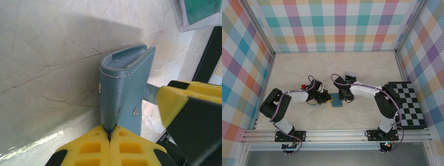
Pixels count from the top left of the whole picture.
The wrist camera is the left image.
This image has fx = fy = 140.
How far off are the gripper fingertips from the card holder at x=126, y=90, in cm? approximately 3.4 cm
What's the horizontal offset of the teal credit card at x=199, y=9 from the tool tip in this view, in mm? 105 mm right
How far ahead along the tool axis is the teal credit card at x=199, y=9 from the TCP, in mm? approximately 111 mm
